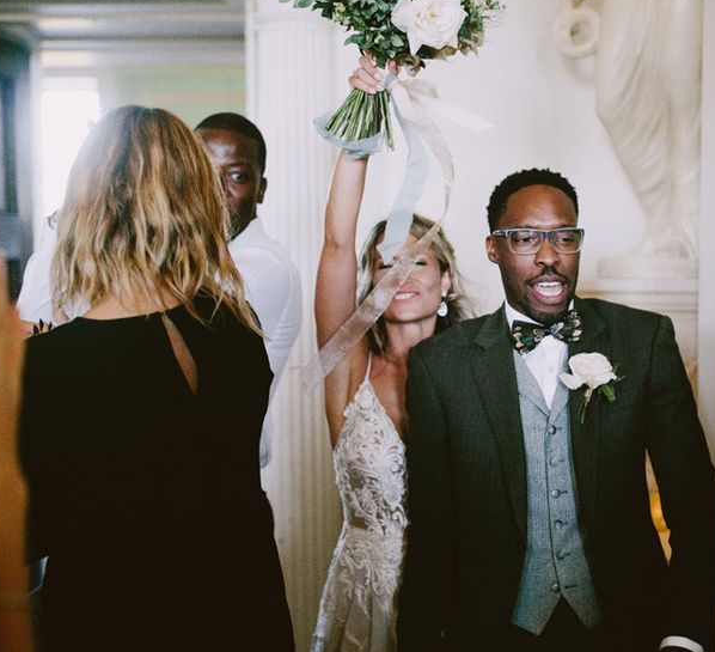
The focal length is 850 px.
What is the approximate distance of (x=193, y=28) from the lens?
3.68 m

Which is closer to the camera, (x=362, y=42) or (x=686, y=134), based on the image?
(x=362, y=42)

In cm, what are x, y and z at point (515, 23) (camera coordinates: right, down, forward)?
(57, -108, 307)

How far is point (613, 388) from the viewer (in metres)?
1.57

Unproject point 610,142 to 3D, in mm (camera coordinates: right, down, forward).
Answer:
(874, -632, 2934)

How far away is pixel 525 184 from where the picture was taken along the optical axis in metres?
1.73

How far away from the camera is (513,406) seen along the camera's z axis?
1593 millimetres

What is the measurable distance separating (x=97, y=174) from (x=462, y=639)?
3.52 ft

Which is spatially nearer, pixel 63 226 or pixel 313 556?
pixel 63 226

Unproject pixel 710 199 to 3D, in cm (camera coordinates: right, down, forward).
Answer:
(100, -36, 238)

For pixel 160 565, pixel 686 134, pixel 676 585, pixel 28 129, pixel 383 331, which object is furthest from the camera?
pixel 28 129

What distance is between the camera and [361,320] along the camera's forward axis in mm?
1816

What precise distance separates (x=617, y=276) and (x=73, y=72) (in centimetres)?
350

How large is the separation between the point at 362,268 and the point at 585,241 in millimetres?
1187

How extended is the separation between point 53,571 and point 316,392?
1.89 metres

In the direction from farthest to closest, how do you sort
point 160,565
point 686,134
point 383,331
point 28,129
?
point 28,129, point 686,134, point 383,331, point 160,565

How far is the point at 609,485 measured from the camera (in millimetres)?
1540

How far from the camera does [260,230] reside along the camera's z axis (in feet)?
7.62

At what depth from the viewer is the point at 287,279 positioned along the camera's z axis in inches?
86.0

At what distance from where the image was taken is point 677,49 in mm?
2578

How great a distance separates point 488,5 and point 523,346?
664 mm

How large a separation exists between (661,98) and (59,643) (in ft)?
7.70

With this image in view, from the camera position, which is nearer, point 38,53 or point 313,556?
point 313,556
